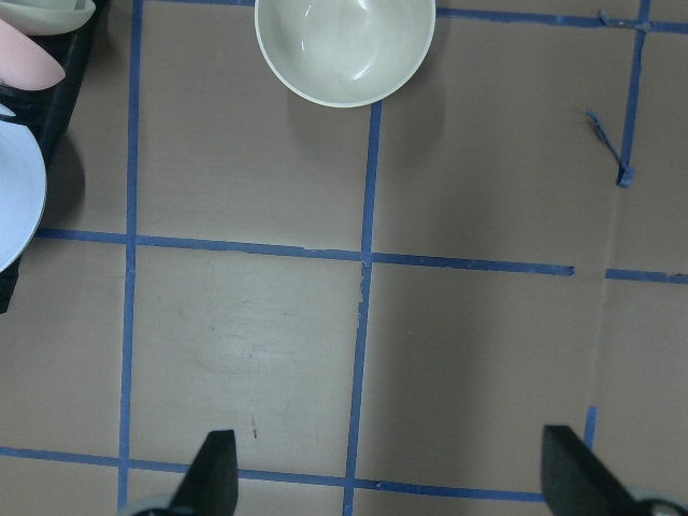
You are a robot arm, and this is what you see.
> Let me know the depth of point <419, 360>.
The camera is 512 mm from point <419, 360>.
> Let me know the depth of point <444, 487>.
The camera is 523 mm from point <444, 487>.
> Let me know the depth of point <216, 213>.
The camera is 505 mm from point <216, 213>.
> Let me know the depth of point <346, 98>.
The camera is 450 mm from point <346, 98>.
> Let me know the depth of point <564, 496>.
The camera is 129 mm from point <564, 496>.
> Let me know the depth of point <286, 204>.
The camera is 502 mm from point <286, 204>.
